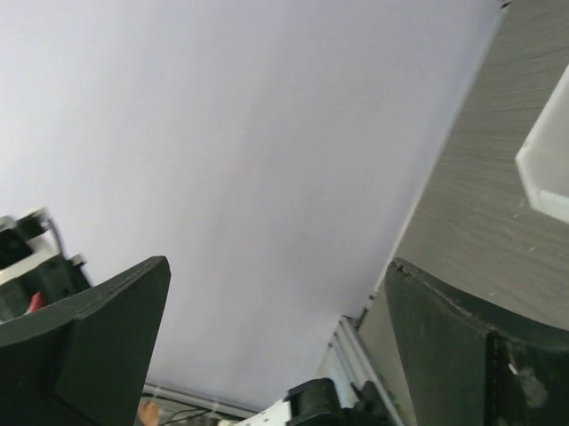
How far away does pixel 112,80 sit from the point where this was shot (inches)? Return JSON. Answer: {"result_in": 27}
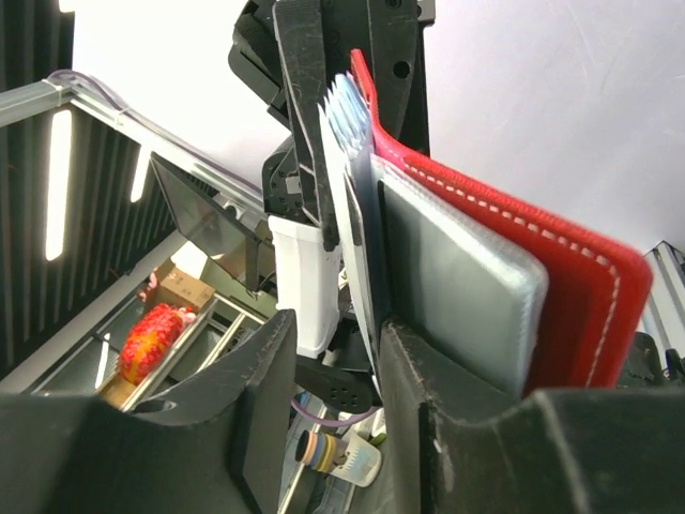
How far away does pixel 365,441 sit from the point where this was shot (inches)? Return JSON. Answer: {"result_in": 137}
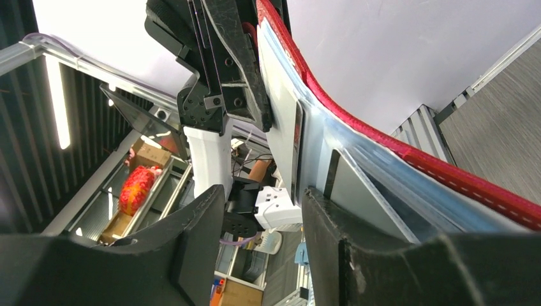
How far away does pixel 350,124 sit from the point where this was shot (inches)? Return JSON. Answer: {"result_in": 4}
